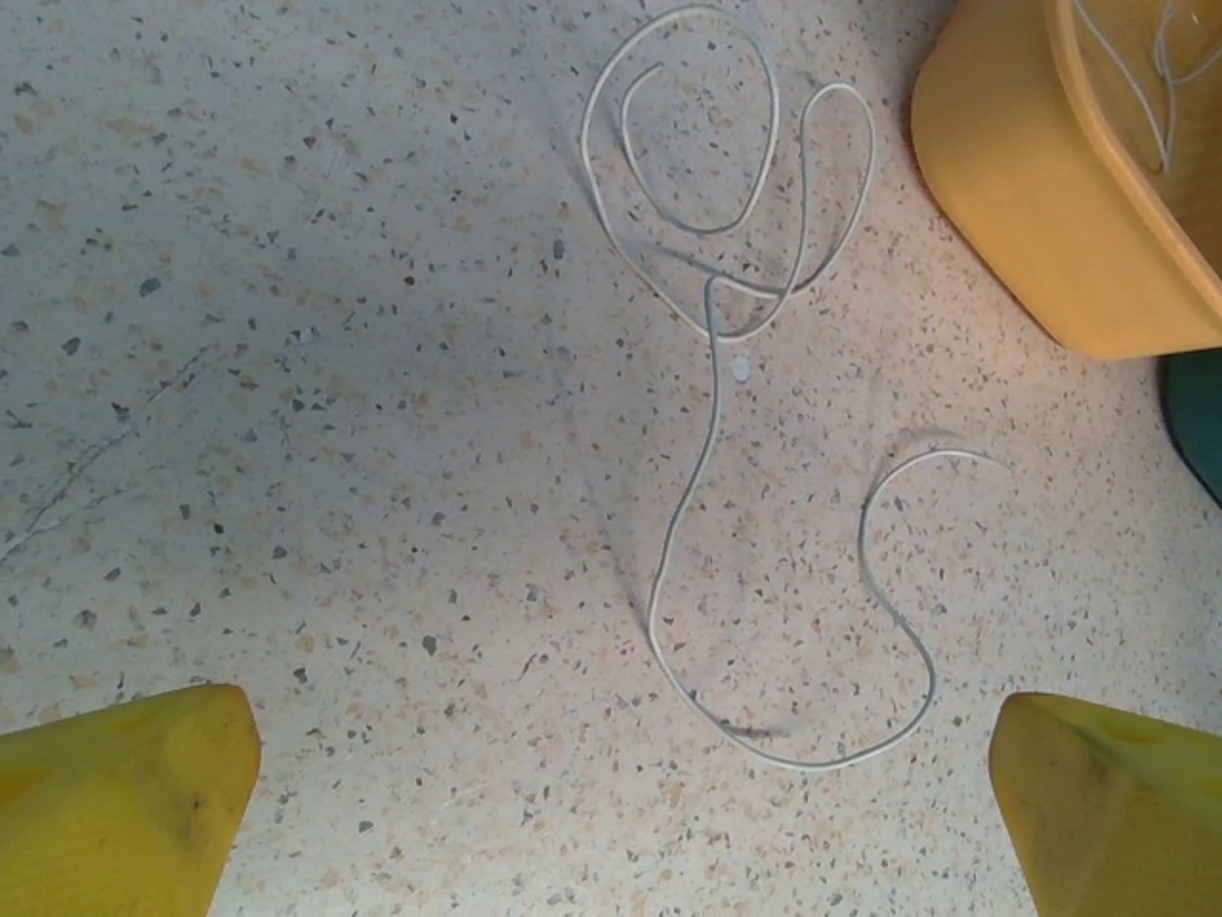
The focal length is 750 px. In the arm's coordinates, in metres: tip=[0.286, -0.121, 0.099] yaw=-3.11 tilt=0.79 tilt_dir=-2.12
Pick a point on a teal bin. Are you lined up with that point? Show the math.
Teal bin: pixel (1190, 373)
Going straight down, the gripper lands at: (437, 661)
Offset right in the picture ≈ 0.302 m
Offset up in the picture ≈ 0.102 m
Picture right, in the arm's axes = (cos(yaw), sin(yaw)) = (cos(-3.11), sin(-3.11)) = (-1.000, -0.032)
Picture up, in the arm's axes = (-sin(yaw), cos(yaw)) = (0.032, -1.000)
Move = offset right × picture right + offset up × picture up = 0.302 × (-1.000, -0.032) + 0.102 × (0.032, -1.000) = (-0.299, -0.112) m
Target = tip + move = (0.286, -0.121) + (-0.299, -0.112) = (-0.013, -0.233) m
Distance to move = √((-0.299)² + (-0.112)²) = 0.319 m
Lined up (within 0.02 m)? 0.319 ≥ 0.02, so no
